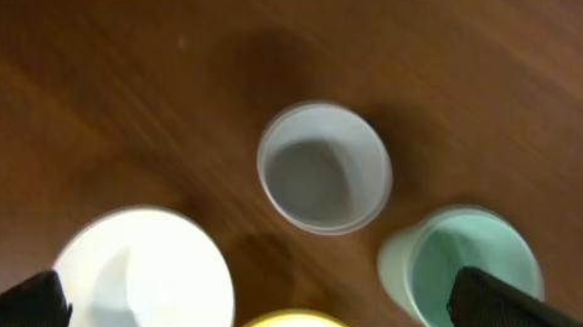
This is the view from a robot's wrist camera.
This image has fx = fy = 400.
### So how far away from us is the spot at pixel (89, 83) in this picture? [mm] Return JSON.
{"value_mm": 322}

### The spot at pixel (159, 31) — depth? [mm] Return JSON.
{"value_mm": 339}

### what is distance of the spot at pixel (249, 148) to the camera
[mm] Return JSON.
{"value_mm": 327}

